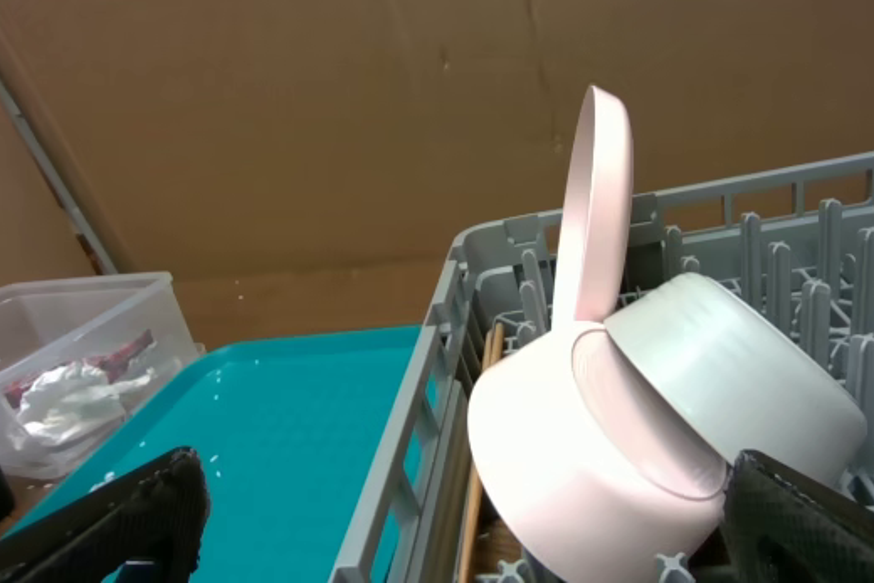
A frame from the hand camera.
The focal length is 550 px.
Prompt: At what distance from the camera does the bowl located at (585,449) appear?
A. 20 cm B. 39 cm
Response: A

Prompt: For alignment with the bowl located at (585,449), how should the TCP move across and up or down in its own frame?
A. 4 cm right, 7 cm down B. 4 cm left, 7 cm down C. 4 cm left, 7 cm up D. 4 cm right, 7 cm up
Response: A

